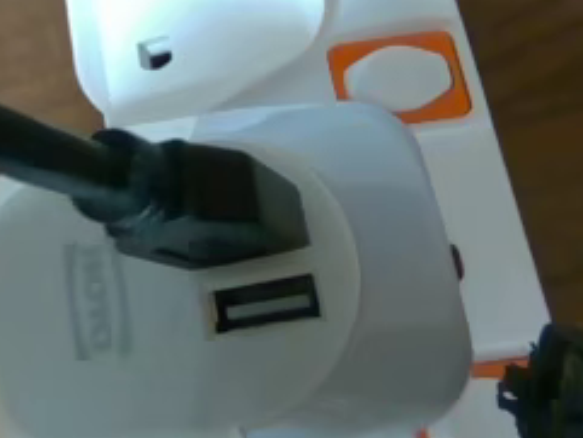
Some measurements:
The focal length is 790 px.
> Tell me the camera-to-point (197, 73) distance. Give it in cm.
13.6cm
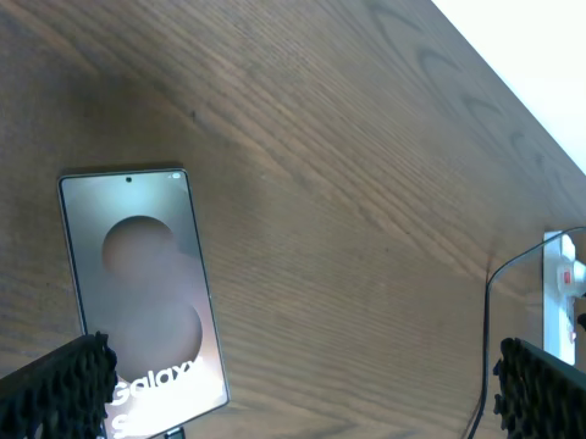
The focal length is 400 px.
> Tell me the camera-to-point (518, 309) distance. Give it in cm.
54.4cm
